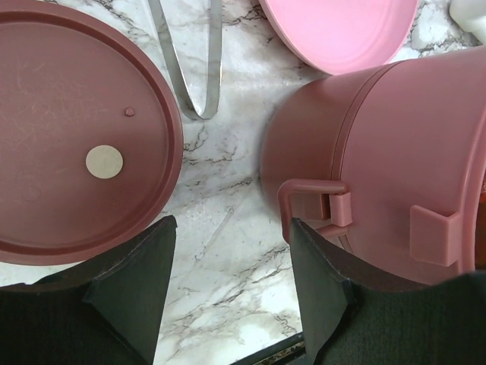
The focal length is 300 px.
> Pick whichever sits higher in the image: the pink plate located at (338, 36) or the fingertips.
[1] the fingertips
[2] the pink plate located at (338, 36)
2
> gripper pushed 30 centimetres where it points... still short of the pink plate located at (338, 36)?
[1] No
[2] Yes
1
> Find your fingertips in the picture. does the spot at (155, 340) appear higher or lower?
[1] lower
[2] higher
1
